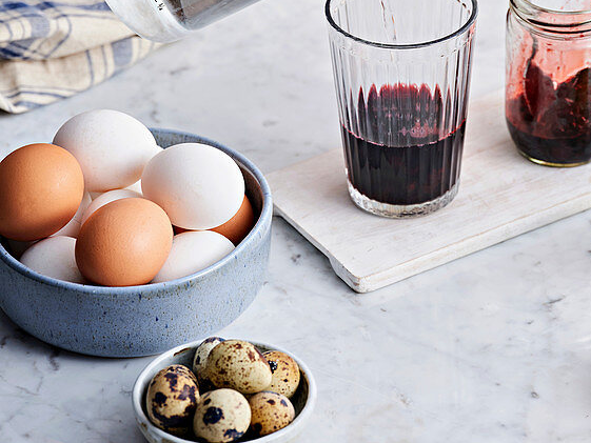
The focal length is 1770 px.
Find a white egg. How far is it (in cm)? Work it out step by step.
Location: (106, 147)
Opposite edges: (60, 126), (145, 164)
Size in the image = sqrt((145 - 60)^2 + (164 - 126)^2) = 93 px
True size: about 4.9 cm
Depth = focal length * true size / size in the image = 1770 * 4.9 / 93 = 93.3 cm
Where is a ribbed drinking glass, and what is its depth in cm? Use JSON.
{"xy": [401, 86], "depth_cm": 97.7}
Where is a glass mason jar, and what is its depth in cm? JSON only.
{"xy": [566, 60], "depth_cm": 102.1}
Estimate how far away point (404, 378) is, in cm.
89.6
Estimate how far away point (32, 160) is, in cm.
89.8
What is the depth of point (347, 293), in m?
0.954
